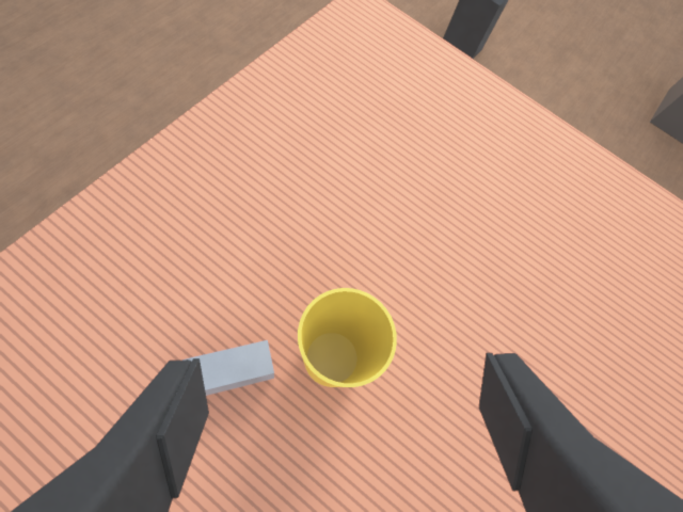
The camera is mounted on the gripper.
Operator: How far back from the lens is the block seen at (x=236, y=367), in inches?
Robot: 16.1 in
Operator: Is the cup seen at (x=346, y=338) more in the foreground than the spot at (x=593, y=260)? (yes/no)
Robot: Yes
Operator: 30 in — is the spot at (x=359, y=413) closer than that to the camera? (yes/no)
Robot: Yes
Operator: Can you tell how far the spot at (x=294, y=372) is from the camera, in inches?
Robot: 17.8 in
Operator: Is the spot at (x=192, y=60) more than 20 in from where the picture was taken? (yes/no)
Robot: Yes
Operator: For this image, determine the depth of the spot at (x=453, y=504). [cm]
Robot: 42.7 cm
